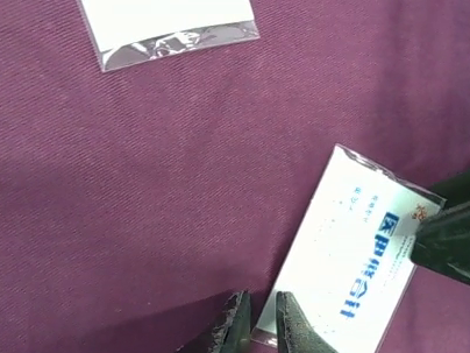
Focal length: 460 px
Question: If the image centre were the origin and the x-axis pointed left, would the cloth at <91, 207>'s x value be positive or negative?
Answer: positive

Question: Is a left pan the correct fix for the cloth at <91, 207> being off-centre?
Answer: yes

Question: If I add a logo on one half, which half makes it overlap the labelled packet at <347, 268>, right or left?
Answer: right

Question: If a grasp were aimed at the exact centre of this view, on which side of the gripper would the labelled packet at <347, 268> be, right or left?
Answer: right

